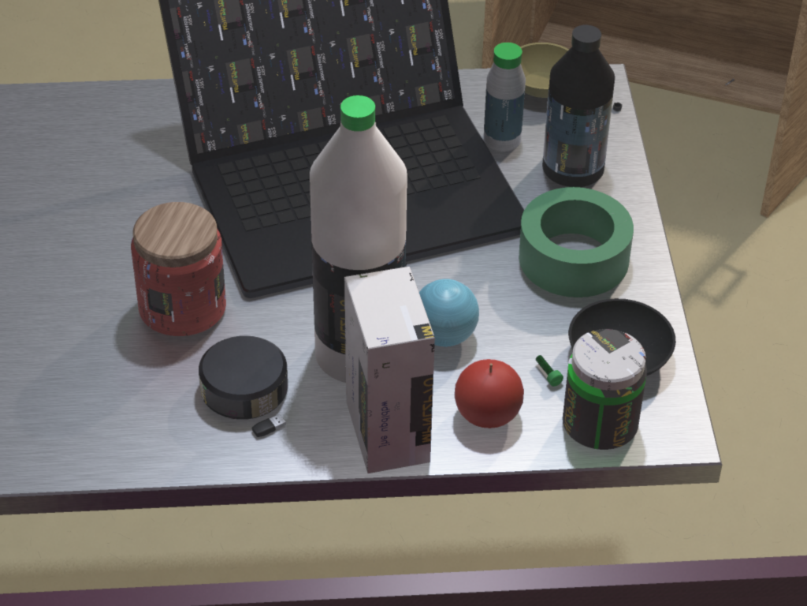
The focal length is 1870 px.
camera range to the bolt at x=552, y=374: 181 cm
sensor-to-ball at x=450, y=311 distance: 181 cm
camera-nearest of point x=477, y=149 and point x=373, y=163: point x=373, y=163
